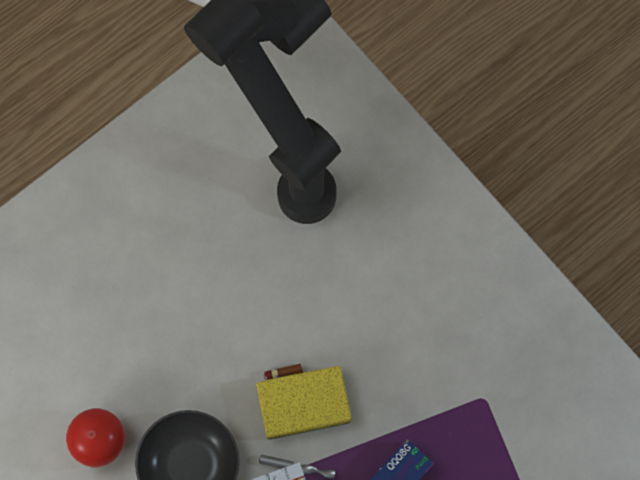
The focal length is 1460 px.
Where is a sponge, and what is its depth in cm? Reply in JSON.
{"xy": [303, 402], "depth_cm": 188.1}
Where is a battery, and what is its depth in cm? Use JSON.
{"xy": [283, 371], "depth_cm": 191.0}
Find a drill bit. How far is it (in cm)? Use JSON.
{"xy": [284, 462], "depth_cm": 188.2}
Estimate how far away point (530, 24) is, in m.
2.760
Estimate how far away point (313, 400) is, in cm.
188.2
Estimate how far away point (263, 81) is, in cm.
166.0
